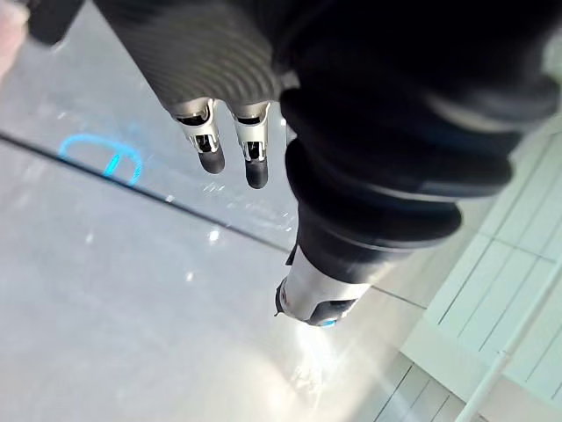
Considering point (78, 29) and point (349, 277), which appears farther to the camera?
point (78, 29)

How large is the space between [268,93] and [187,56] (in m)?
0.025

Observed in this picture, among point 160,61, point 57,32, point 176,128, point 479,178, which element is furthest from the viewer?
point 176,128

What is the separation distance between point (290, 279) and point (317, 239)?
4.3 centimetres

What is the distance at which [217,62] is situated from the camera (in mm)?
78

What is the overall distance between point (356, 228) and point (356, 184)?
0.040 ft

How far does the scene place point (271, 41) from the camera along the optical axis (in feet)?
0.212

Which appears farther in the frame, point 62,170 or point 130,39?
point 62,170

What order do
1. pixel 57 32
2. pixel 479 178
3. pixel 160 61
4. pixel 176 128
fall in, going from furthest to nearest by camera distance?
pixel 176 128 → pixel 57 32 → pixel 160 61 → pixel 479 178

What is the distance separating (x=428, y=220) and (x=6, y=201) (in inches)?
9.51

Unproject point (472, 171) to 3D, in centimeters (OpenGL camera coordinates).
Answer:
(3.9, 1.0, -5.6)

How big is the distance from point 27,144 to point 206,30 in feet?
0.566

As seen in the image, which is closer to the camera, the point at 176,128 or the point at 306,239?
the point at 306,239

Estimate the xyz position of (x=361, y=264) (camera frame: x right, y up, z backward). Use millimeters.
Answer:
(22, -13, -79)

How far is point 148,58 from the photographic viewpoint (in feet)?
0.268

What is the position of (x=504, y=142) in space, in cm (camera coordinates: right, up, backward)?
(4.3, 1.5, -5.3)

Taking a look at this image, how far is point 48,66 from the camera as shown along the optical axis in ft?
0.515

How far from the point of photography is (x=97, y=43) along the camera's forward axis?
16.8cm

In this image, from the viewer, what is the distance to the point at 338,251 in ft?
0.260

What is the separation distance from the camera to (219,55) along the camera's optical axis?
0.248 ft

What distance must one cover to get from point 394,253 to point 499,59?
0.048 metres

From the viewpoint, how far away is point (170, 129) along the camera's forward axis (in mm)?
220

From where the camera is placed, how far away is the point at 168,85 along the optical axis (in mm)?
96
